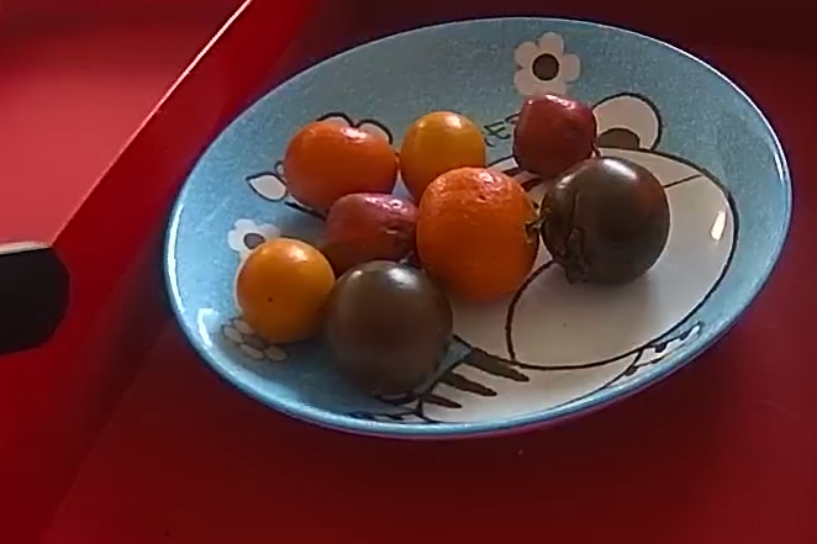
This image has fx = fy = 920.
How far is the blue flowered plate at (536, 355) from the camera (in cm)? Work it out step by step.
True span ≈ 20.0 cm
Edge pixels: (171, 295), (784, 159)
Span in pixels = √((784 - 171)² + (295 - 159)²) = 628 px
Distance = focal length × true span / span in pixels = 920 × 20.0 / 628 = 29.3 cm
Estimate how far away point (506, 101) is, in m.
0.36
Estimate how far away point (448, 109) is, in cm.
35.9
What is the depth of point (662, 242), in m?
0.27
